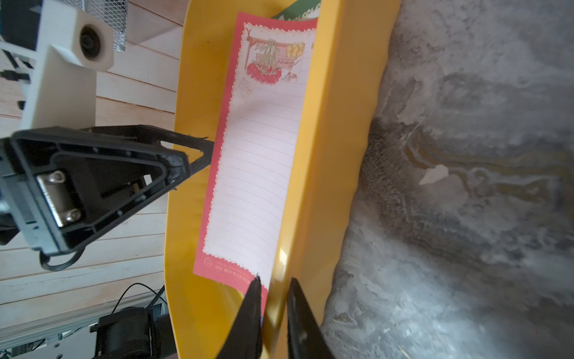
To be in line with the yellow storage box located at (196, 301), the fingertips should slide 10.3 centimeters left.
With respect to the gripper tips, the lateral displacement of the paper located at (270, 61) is 0.6 centimeters left.
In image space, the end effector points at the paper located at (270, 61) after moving up.
